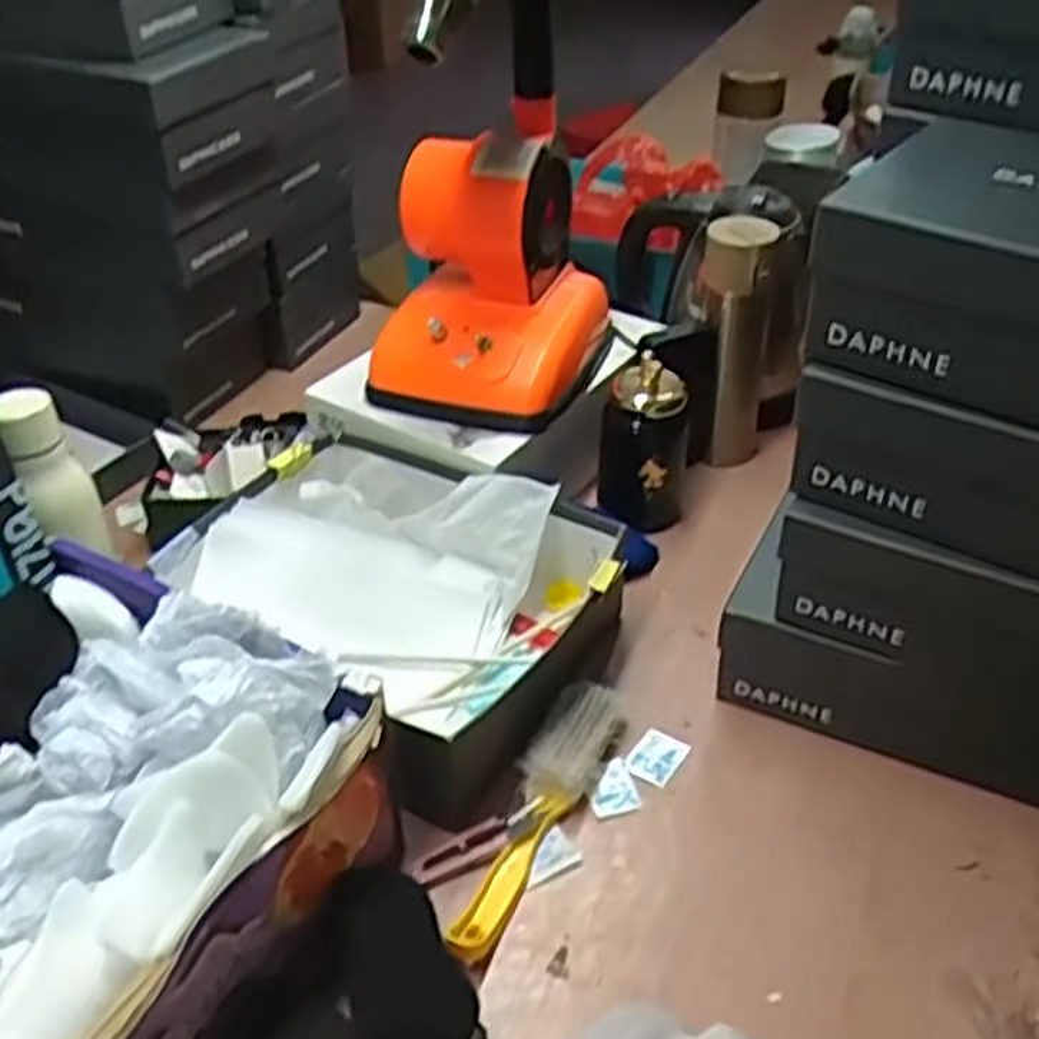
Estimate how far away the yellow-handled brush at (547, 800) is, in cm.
73.3
